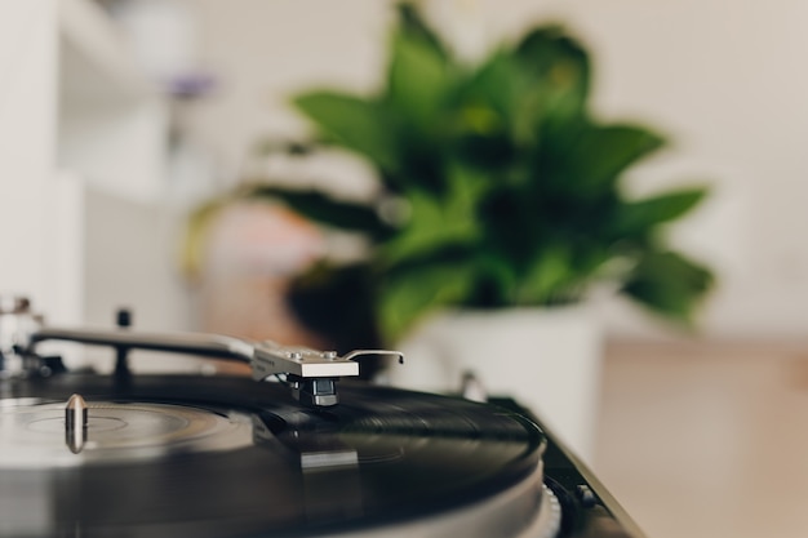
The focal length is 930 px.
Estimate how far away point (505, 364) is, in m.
1.28
